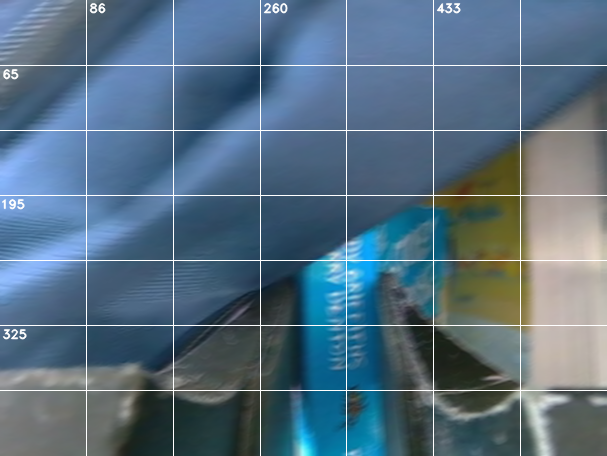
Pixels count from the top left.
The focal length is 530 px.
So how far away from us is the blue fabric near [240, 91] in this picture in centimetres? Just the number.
10.5
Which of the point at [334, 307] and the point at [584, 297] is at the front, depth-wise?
point at [334, 307]
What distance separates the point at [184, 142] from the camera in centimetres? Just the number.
10.3
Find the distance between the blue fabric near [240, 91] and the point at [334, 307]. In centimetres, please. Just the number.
5.1
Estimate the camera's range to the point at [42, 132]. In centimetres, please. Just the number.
10.1
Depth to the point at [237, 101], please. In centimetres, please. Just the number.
10.5
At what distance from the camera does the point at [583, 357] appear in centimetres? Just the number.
18.1
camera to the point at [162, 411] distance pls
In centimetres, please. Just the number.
4.1
